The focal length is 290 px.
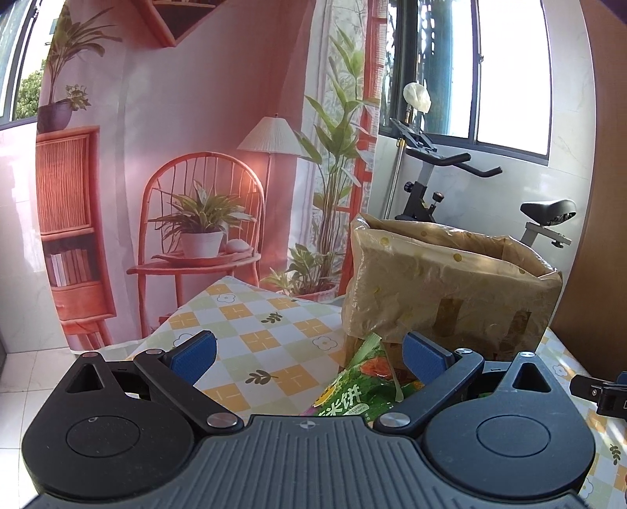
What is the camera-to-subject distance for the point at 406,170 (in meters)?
1.651

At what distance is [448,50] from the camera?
1338 mm

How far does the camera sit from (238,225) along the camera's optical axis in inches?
36.70

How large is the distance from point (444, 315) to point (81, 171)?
2.870 feet

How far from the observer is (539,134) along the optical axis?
3.342 ft

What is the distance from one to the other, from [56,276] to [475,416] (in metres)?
0.963

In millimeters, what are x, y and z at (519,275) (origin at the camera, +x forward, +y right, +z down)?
(287, 255, 12)

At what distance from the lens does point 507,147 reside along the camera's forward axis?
120.2 centimetres

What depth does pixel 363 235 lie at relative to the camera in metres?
0.338

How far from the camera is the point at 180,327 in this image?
0.497m

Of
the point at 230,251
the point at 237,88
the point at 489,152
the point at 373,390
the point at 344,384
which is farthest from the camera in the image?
the point at 489,152

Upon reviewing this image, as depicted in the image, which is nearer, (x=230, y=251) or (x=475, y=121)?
(x=230, y=251)

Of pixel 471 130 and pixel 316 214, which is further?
pixel 471 130

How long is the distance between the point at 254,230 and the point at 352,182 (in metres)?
0.451

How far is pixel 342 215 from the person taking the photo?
117.8 centimetres

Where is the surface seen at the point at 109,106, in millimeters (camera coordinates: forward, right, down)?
(566, -535, -426)

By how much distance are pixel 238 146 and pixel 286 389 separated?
722 millimetres
